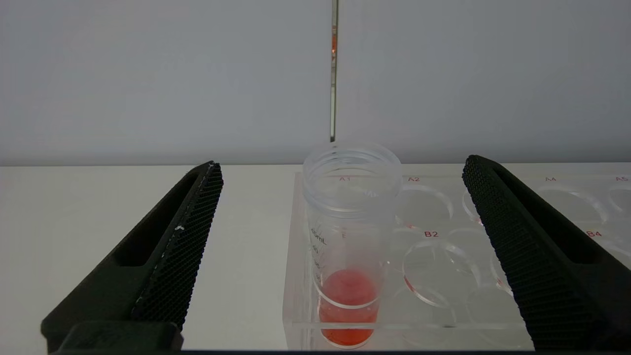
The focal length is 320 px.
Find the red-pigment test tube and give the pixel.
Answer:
(350, 236)

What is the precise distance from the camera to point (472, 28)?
8.88 inches

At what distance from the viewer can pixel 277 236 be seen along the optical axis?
230 millimetres

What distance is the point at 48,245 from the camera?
8.94 inches

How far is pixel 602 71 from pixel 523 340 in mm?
219

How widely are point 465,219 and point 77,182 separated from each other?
0.319 meters

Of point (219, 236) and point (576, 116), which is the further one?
point (576, 116)

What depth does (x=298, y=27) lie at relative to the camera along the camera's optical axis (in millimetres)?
225

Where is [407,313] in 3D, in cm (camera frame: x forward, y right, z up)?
(17.6, 4.9, -7.2)

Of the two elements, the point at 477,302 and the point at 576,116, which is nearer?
the point at 477,302

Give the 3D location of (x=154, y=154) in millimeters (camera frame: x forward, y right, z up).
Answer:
(297, -152, 25)

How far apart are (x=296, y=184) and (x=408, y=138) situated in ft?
0.359

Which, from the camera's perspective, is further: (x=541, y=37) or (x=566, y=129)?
(x=566, y=129)

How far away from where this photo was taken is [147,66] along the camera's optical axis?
0.796ft

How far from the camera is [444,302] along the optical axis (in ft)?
0.586

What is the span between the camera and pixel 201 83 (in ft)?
0.826

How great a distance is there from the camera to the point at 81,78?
248 mm

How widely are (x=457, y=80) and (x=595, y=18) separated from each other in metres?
0.095
